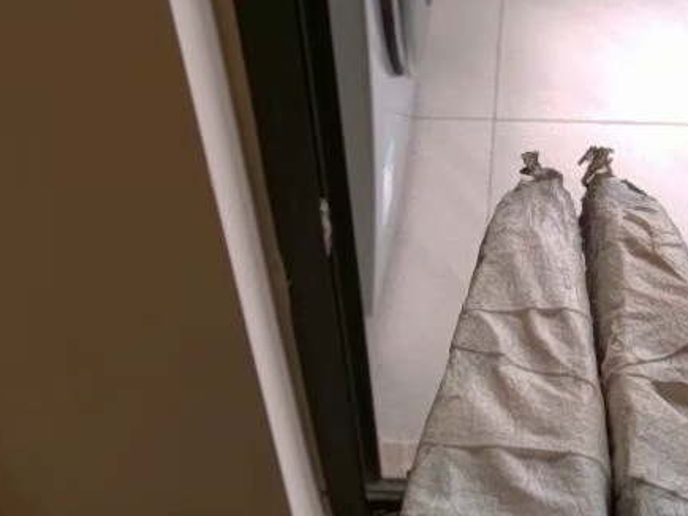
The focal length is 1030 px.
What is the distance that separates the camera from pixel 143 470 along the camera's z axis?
2.705 ft

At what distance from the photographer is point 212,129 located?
61.3cm

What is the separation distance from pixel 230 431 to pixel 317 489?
7.44 inches

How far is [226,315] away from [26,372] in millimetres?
169

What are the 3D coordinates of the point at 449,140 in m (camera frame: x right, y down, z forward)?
(0.165, -0.178, 1.557)

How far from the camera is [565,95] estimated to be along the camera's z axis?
1.602 m

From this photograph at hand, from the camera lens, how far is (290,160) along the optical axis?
698 mm

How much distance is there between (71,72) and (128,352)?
0.231 metres

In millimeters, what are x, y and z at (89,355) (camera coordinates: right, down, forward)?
(-172, 68, 737)

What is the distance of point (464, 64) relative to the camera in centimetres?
168.1

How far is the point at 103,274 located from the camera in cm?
67.5

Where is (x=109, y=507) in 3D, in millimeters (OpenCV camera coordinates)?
(-187, 204, 867)

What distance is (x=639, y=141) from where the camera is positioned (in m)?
1.505

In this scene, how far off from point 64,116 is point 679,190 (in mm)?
1054

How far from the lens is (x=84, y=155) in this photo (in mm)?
607

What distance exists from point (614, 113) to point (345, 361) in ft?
2.905

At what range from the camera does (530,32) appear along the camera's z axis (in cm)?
172.7
